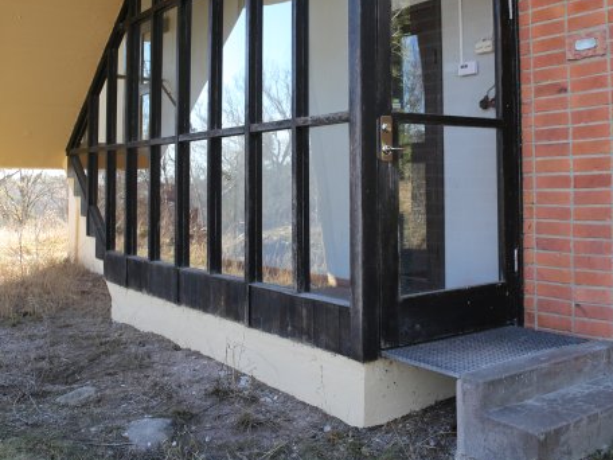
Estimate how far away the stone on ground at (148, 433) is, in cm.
281.1
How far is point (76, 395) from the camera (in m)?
3.282
